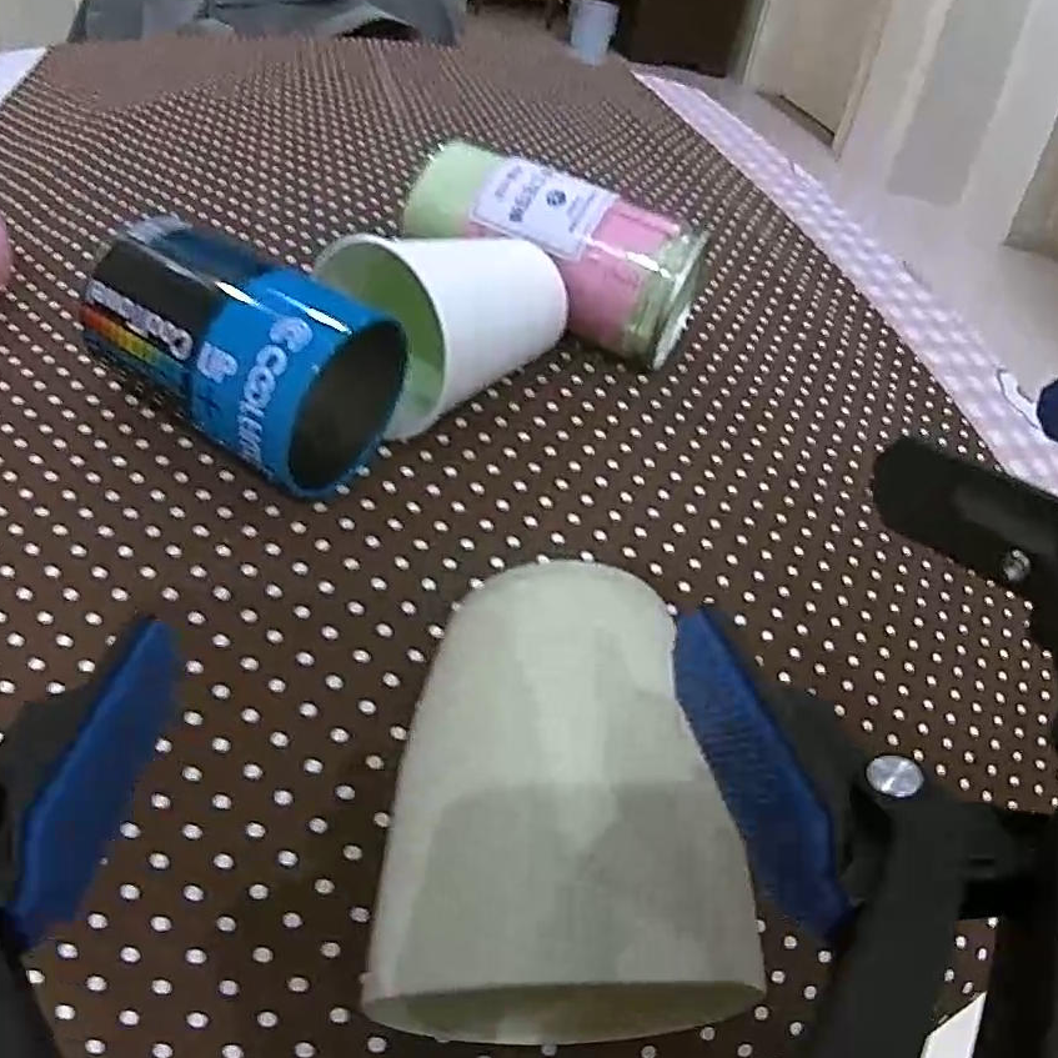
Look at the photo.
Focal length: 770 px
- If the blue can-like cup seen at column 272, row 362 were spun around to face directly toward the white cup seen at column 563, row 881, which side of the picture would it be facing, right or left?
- right
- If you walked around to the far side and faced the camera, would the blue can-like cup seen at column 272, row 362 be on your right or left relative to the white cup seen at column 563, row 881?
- right
